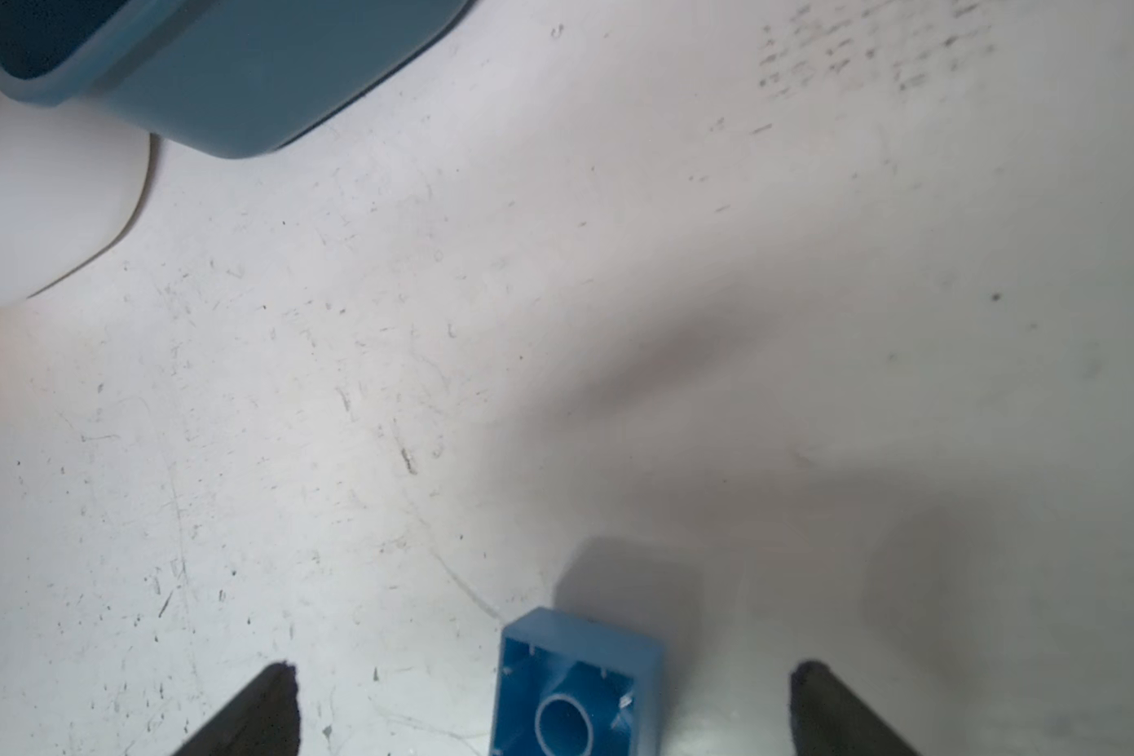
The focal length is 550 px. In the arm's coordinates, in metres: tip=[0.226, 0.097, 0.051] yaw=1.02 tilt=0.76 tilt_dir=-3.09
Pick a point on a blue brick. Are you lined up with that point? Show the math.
Blue brick: pixel (577, 705)
Where the gripper would land if it went straight down: (593, 646)
Offset right in the picture ≈ -0.001 m
Offset up in the picture ≈ -0.010 m
Picture right, in the arm's axes = (cos(yaw), sin(yaw)) = (cos(1.02), sin(1.02)) = (0.523, 0.852)
Picture up, in the arm's axes = (-sin(yaw), cos(yaw)) = (-0.852, 0.523)
Move = offset right * picture right + offset up * picture up = -0.001 * (0.523, 0.852) + (-0.010) * (-0.852, 0.523) = (0.008, -0.006) m
Goal = tip + move = (0.226, 0.097) + (0.008, -0.006) = (0.234, 0.091) m
Length of the move = sqrt(0.008^2 + (-0.006)^2) = 0.010 m
Lined up (within 0.02 m)? 0.010 < 0.02, so yes
